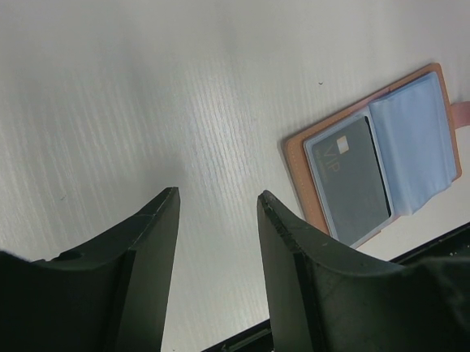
Toward the card holder located at 409,120 in the image: is the black credit card moved up or down?
Up
Which horizontal direction in the frame should the gripper slide to get away from the black credit card?
Left
On which side of the gripper's jaws does the card holder located at 409,120 appear in the photo, left or right?
Right
